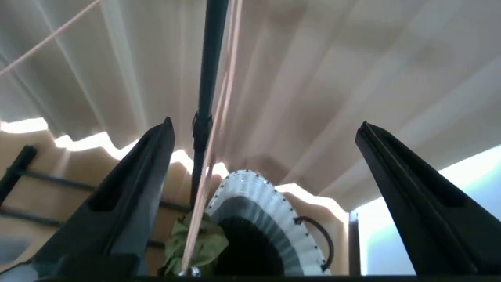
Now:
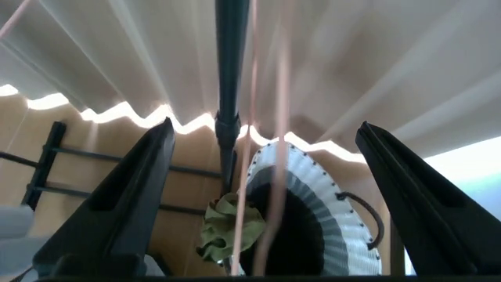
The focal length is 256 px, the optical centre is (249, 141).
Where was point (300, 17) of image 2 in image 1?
[266, 68]
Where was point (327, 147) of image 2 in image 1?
[291, 190]
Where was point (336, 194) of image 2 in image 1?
[293, 219]
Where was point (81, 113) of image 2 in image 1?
[55, 140]
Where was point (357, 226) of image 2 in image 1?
[311, 249]
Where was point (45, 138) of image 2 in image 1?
[11, 160]
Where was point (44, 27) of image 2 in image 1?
[46, 55]
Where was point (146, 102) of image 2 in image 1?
[124, 134]
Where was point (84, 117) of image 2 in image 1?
[57, 144]
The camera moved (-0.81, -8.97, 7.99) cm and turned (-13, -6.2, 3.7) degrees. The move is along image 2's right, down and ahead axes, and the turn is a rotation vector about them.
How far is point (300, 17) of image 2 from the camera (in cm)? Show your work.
Same point in image 1: (266, 68)
Lens distortion: small
Without the rotation = (266, 68) rotated by (13, 6.2, -3.7) degrees = (290, -4)
Shift in y = -4 − 17 = -21 px
Pixels from centre = -4 − 141 = -145 px
Depth = (focal length × move down − pixels from centre × move ahead) ÷ shift = (256 × (-8.97) − (-145) × 7.99) ÷ (-21) = (-2296.32 − (-1158.55)) ÷ (-21) = -1137.77 ÷ (-21) = 54.2 cm
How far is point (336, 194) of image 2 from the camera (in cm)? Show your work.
Same point in image 1: (293, 219)
Lens distortion: small
Without the rotation = (293, 219) rotated by (13, 6.2, -3.7) degrees = (323, 156)
Shift in y = 156 − 194 = -38 px
Pixels from centre = 156 − 141 = 15 px
Depth = (focal length × move down − pixels from centre × move ahead) ÷ shift = (256 × (-8.97) − 15 × 7.99) ÷ (-38) = (-2296.32 − 119.85) ÷ (-38) = -2416.17 ÷ (-38) = 63.6 cm
